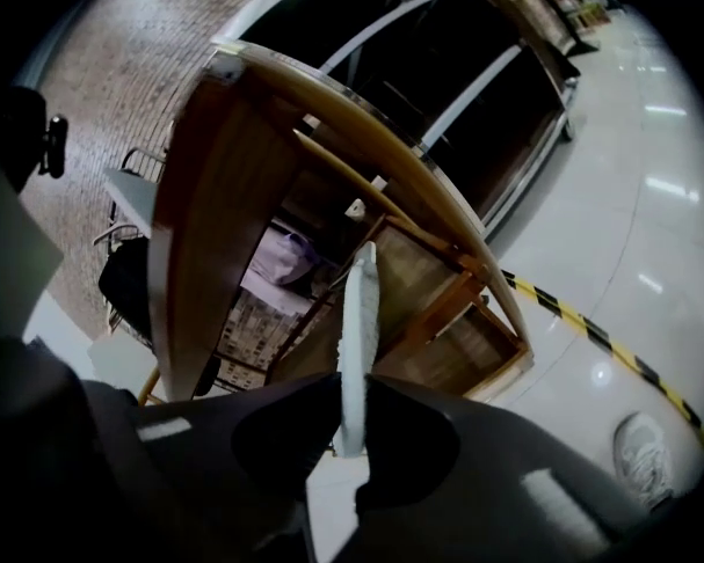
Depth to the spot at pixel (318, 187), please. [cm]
39.5
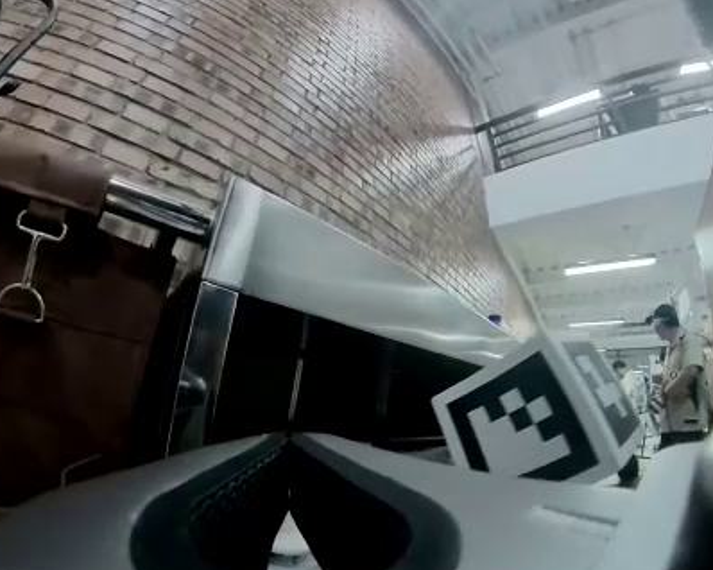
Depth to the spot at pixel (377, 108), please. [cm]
131.3
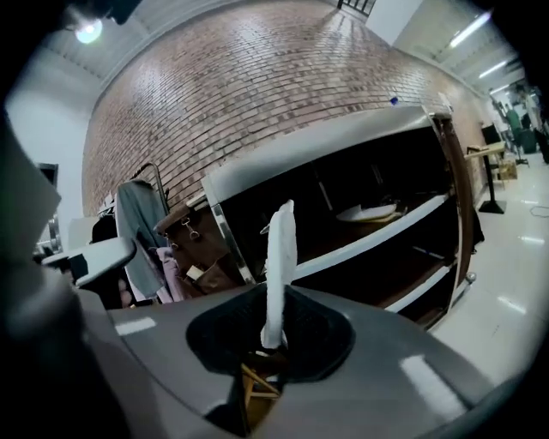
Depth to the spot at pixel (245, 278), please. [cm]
29.9
